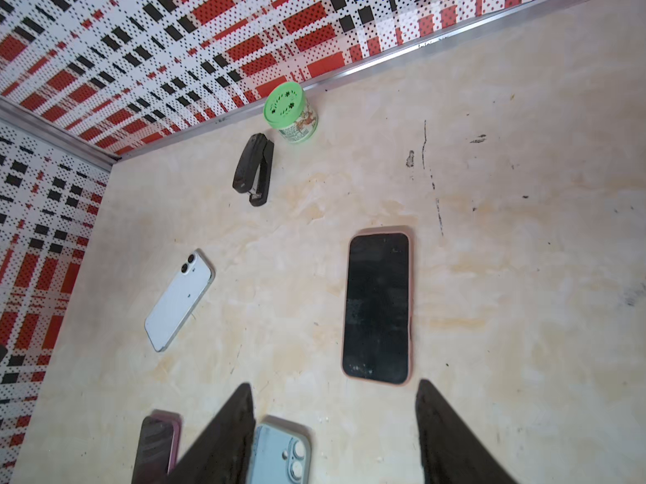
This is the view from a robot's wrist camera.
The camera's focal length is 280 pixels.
**Question:** Would the black phone at (377, 329) have to shift right in the image to move horizontally toward the black stapler?
**Answer:** No

**Question:** If a gripper meant to grasp the rightmost of the black stapler or the black phone at (377, 329) in the image slipped onto the other one, which did it end up grasping?
**Answer:** The black stapler

**Question:** Reading the photo as a north-up map, which of the black stapler or the black phone at (377, 329) would you reach first when walking in from its northern edge?
**Answer:** The black stapler

